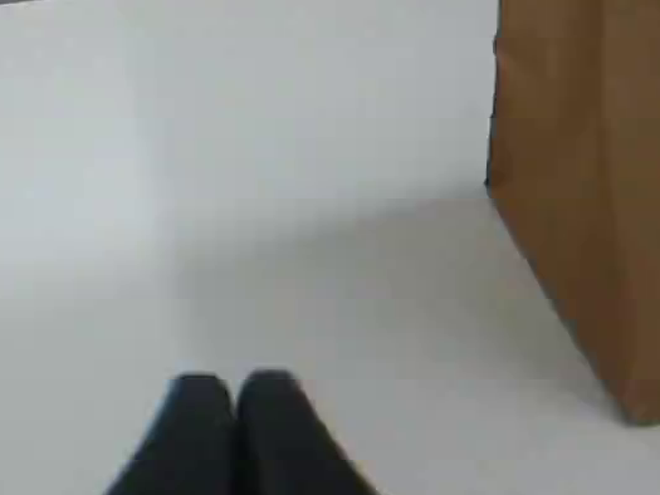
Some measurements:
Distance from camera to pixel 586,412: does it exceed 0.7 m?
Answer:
No
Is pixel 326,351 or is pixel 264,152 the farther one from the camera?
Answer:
pixel 264,152
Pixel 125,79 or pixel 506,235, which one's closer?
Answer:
pixel 506,235
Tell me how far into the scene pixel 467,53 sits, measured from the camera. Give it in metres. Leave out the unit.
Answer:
0.548
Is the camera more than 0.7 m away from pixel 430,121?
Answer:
No
